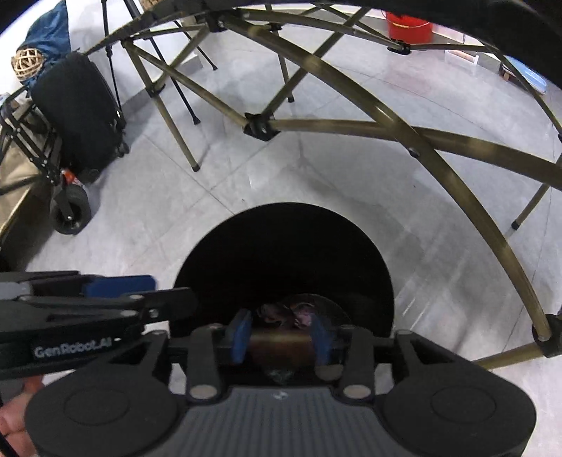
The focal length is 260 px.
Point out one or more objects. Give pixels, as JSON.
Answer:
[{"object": "wheeled trolley", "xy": [77, 105]}, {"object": "red bucket", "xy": [407, 25]}]

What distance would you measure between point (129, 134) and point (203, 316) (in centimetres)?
115.0

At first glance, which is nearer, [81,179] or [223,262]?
[223,262]

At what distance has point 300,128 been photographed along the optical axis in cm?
24.6

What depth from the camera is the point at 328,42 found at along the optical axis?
0.278 m

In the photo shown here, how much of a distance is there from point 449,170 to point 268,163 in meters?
0.612

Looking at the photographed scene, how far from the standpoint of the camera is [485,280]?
1.449 ft

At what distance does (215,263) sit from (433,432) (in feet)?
0.954

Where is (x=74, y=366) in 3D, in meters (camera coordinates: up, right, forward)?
(-0.044, -0.080, 0.070)

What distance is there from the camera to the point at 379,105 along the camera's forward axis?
0.142 metres

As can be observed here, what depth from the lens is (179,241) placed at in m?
0.642

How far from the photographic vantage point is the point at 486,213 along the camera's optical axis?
5.34 inches

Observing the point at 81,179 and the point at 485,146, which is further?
the point at 81,179

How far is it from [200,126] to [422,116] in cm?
79.6

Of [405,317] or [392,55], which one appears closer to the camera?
[405,317]

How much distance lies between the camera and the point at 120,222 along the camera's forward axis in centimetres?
73.1

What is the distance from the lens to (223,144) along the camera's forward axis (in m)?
0.783

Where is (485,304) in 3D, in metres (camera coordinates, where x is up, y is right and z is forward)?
(-0.108, 0.435, 0.421)
